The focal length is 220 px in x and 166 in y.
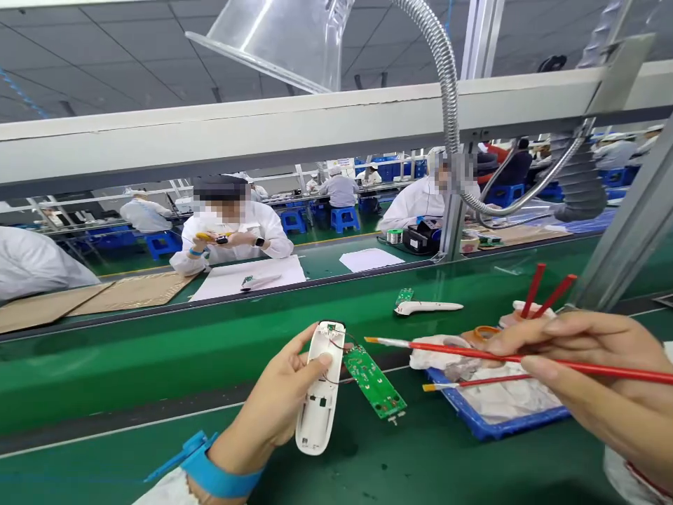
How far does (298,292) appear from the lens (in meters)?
0.656

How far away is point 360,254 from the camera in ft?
3.003

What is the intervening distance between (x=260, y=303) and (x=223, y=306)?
111mm

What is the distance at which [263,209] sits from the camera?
38.08 inches

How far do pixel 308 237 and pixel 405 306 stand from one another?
5.210m

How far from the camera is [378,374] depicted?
0.239 metres

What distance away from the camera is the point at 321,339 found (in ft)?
0.854

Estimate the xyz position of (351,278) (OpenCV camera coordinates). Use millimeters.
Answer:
(45, 110, 711)

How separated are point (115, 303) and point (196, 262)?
29.9cm

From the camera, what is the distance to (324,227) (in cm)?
551.1

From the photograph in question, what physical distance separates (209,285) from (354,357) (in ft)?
2.222

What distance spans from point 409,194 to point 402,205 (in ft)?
0.250

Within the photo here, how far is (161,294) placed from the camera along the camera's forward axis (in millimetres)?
702

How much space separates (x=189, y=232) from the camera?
863 mm

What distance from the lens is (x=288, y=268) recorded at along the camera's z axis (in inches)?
32.50

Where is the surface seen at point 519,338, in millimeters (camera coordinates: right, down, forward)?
(119, 75, 157)

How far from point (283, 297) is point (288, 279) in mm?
106

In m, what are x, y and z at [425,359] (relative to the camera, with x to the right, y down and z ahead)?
(0.122, 0.197, 0.319)
